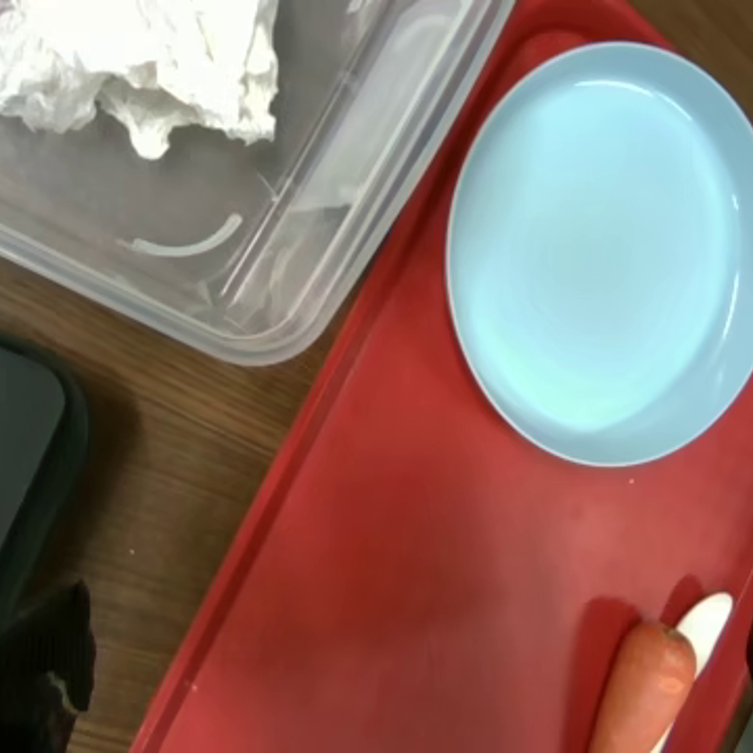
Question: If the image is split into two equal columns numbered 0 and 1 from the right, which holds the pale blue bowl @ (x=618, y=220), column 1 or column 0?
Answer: Column 0.

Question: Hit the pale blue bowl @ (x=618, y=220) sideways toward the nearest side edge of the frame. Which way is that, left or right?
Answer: Right.

